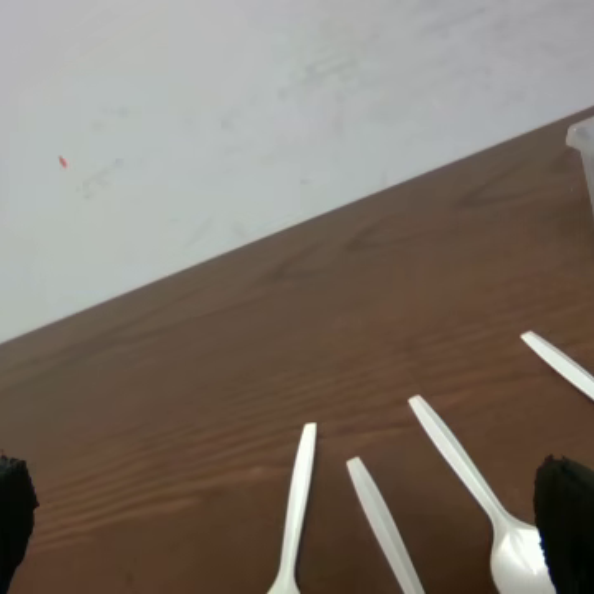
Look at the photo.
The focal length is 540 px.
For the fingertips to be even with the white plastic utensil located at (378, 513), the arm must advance 12.7 cm.
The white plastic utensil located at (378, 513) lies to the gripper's right.
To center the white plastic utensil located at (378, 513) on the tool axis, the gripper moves 5.2 cm to the right and 14.7 cm down.
